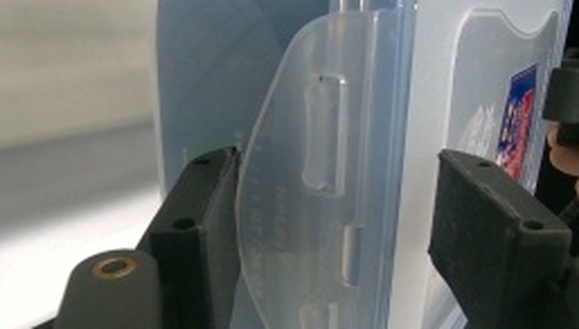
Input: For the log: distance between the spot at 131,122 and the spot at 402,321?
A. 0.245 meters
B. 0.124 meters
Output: A. 0.245 meters
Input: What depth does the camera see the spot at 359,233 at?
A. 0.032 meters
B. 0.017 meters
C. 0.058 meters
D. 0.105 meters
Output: D. 0.105 meters
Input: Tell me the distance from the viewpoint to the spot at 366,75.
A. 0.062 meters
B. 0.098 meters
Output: B. 0.098 meters
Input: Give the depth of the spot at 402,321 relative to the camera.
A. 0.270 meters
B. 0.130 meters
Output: B. 0.130 meters
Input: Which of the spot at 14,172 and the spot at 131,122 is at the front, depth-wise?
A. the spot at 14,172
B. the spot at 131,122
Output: A. the spot at 14,172
